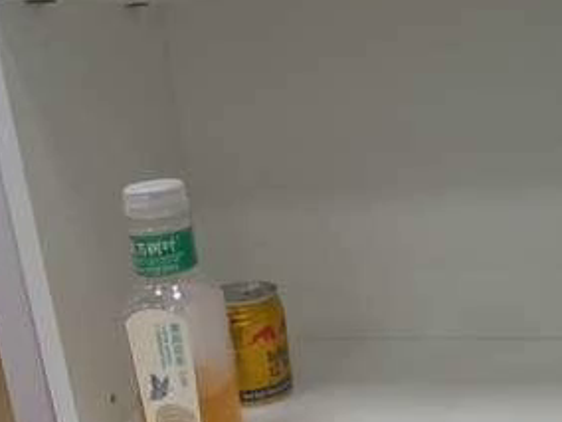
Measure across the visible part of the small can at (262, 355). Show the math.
Actual span ≈ 9.6 cm
Edge pixels: (251, 282), (269, 399)
Apparent span = √((269 - 251)² + (399 - 282)²) = 118 px
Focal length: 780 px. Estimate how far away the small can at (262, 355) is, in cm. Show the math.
Distance from the camera = focal length · actual span / apparent span = 780 · 9.6 / 118 = 63.5 cm
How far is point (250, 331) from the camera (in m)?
0.614
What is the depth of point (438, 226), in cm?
70.8
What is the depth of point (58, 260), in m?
0.547
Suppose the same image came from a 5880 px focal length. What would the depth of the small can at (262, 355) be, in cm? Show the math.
Distance from the camera = focal length · actual span / apparent span = 5880 · 9.6 / 118 = 478.4 cm
